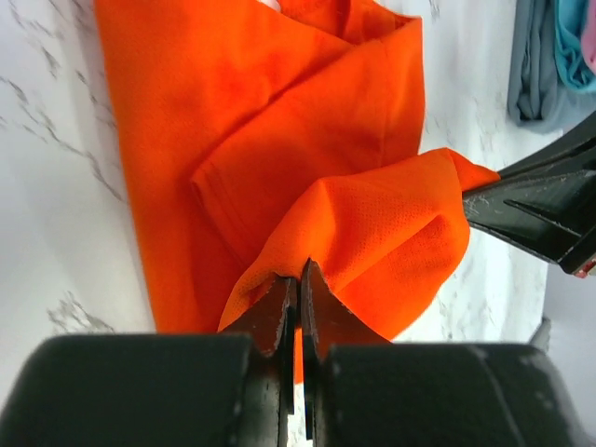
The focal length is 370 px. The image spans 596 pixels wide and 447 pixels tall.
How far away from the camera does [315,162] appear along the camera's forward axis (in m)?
0.210

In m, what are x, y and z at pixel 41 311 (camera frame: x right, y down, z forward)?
(-0.108, 0.036, 0.148)

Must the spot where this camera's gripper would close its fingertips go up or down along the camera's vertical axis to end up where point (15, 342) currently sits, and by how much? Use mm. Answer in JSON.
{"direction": "down", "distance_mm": 28}

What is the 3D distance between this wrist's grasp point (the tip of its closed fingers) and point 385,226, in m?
0.042

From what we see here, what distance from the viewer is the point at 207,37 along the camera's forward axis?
0.159m

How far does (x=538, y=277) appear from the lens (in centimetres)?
64.1

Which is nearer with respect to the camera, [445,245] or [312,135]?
[445,245]

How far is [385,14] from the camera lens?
228 millimetres

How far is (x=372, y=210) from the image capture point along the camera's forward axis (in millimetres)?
159

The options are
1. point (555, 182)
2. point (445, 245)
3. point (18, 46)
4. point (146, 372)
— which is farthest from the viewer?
point (555, 182)

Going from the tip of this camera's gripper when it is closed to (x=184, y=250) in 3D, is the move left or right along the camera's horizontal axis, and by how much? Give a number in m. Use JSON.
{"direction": "left", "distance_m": 0.056}

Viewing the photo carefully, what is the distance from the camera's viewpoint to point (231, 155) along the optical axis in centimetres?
17.9

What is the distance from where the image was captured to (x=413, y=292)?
0.197m

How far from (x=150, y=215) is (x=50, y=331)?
63mm

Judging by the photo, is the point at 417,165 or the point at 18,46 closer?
the point at 18,46

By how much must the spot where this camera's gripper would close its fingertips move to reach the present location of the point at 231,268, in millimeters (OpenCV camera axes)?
(-35, 4, 39)

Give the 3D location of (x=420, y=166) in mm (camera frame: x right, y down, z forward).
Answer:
(62, -31, 194)

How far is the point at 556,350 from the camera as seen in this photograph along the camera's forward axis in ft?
2.589

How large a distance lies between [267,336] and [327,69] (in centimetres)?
16.9

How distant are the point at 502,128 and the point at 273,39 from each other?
0.331 meters

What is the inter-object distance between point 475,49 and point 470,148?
92mm

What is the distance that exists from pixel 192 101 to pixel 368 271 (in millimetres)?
118

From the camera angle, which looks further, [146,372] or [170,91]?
[170,91]

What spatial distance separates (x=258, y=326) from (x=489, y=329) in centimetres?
53.1

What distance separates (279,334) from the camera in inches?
3.05

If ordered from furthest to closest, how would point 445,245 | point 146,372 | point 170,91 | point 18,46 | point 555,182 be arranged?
point 555,182, point 445,245, point 170,91, point 18,46, point 146,372

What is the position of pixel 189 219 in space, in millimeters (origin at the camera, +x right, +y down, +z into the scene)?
(-55, -3, 176)
